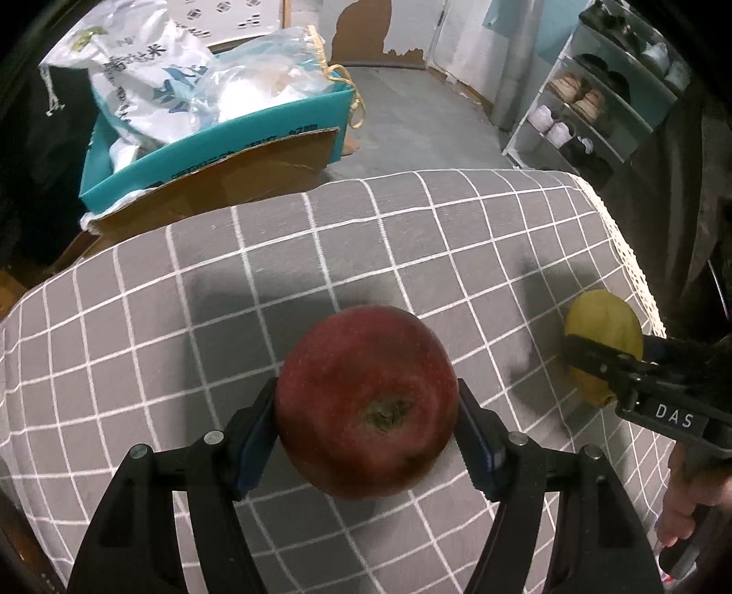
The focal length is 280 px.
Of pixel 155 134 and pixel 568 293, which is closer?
pixel 568 293

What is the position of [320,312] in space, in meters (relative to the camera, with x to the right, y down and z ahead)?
(-0.024, 0.002, 0.149)

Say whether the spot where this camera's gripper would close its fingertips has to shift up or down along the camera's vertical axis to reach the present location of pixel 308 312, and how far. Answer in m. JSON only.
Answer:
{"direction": "up", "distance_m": 0.033}

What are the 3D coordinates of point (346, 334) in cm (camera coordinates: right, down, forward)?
(-0.5, 0.8, 8.2)

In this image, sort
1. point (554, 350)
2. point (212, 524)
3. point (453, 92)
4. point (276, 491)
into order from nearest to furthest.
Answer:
point (212, 524)
point (276, 491)
point (554, 350)
point (453, 92)

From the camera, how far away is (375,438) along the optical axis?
70 mm

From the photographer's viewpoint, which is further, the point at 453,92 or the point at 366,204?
the point at 453,92

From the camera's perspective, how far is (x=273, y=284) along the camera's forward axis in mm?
144

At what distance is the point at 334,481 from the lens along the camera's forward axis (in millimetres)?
71

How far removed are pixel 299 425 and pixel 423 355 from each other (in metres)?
0.041

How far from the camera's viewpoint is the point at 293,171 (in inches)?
13.40

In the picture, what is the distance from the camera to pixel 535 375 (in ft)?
0.534

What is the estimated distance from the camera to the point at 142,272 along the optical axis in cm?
12.2

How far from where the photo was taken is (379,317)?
0.085 metres

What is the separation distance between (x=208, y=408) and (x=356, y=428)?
0.096 meters

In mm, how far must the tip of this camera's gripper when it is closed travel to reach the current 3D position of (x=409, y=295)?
59

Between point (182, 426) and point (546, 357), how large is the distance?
234 mm

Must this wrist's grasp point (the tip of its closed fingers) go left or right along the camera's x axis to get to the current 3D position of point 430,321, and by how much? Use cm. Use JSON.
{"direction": "right", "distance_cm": 3.9}

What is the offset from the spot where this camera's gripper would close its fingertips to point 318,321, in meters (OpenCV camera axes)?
(-0.024, -0.028, 0.017)

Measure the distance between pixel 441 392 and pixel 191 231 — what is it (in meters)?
0.146

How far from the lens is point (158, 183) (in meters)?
0.222

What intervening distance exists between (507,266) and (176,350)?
0.717ft

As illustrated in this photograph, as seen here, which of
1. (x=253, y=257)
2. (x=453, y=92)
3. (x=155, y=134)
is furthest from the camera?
(x=453, y=92)

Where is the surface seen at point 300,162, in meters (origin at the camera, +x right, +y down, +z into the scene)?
(-0.085, -0.194, 0.331)

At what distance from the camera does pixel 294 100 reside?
261 millimetres

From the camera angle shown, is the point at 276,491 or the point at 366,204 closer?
the point at 276,491

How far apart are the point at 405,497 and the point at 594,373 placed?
12.4 centimetres
